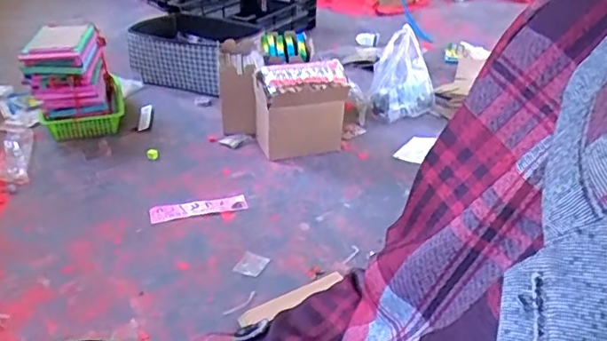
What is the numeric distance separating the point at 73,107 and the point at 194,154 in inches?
15.66

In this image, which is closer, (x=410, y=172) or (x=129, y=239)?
(x=129, y=239)

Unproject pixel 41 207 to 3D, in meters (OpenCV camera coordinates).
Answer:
(-0.650, 0.091, 1.360)

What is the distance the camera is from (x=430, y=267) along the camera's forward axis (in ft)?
0.784

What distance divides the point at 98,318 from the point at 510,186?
3.296 ft

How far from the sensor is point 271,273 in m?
1.161

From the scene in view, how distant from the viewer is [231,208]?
4.524 feet

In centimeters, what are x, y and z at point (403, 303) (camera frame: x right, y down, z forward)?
(4.7, 6.2, 25.7)

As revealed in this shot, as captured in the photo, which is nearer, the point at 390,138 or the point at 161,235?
the point at 161,235

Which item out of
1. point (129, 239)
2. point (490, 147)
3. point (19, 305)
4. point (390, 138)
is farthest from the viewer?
point (390, 138)

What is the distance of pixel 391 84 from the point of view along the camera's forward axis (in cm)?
184.8

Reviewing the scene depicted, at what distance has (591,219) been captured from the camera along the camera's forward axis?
5.95 inches

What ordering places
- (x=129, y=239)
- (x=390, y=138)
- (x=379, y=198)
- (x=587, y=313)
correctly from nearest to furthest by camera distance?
(x=587, y=313)
(x=129, y=239)
(x=379, y=198)
(x=390, y=138)

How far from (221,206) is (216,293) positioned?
315mm

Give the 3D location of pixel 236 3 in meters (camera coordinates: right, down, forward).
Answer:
(-0.328, -0.818, 2.684)

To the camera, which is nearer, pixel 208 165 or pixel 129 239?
pixel 129 239

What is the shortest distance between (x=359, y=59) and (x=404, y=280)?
2.146 meters

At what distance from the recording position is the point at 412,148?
5.390ft

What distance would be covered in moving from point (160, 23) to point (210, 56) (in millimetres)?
407

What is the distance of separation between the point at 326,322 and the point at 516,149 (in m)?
0.186

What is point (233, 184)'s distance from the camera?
1469mm

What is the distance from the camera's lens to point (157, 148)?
63.42 inches

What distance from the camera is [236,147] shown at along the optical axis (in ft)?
5.371
